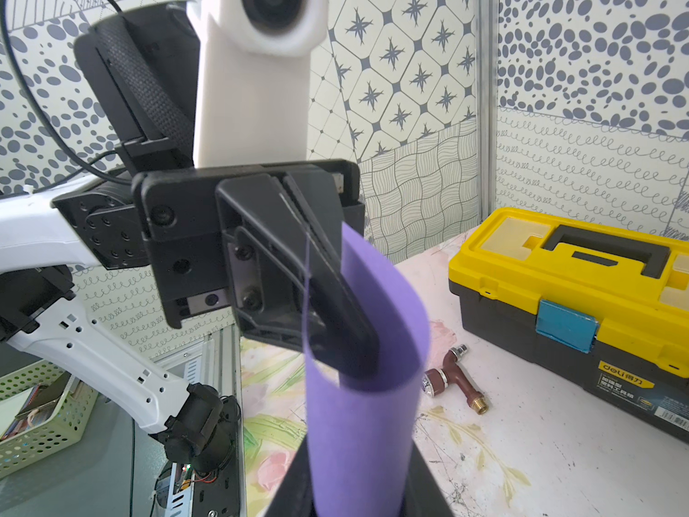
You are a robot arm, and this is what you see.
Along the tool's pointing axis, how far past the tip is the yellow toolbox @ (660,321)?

8.4in

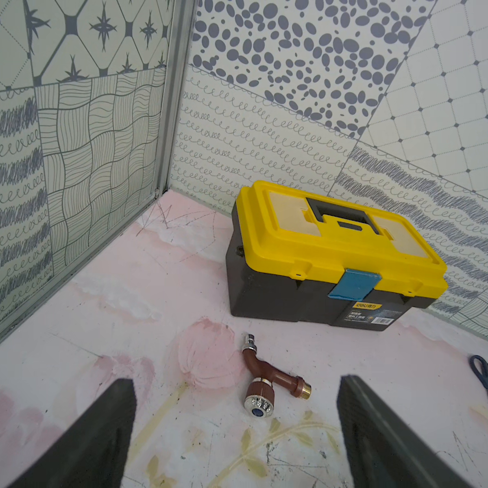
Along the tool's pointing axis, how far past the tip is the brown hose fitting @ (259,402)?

6.5in

